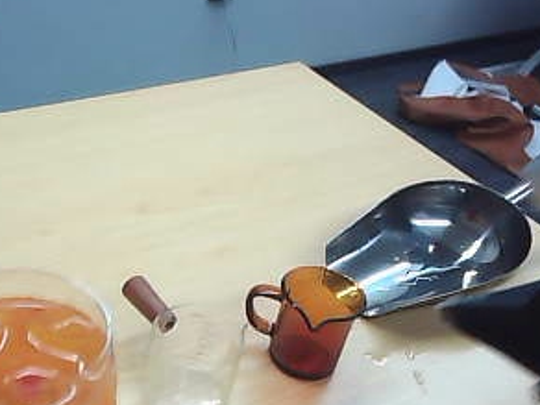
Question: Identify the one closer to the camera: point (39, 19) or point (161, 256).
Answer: Point (161, 256)

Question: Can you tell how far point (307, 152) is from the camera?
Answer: 0.859 meters

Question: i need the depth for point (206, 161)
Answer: 0.805 meters

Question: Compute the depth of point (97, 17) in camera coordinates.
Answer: 2.147 meters

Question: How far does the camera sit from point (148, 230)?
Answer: 0.694 meters

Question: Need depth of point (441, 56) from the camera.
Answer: 3.269 meters

